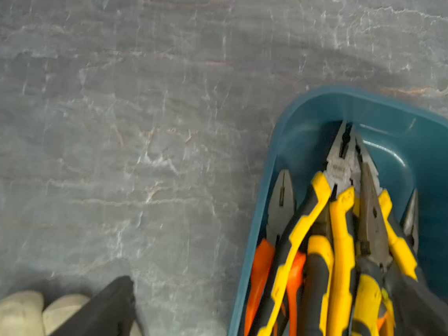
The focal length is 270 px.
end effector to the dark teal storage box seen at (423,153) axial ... 5 inches
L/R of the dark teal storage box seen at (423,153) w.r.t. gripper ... right
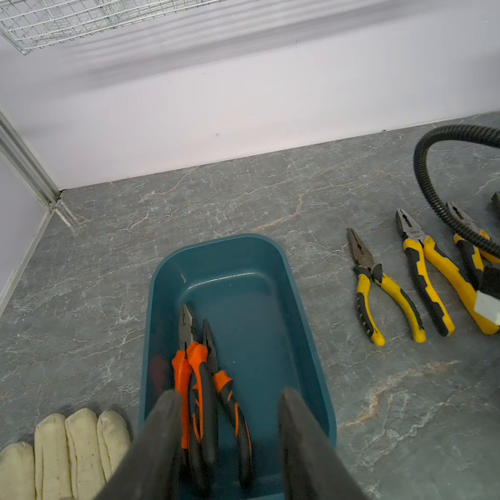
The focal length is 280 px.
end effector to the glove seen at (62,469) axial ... 4 inches
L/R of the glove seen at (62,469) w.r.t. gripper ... left
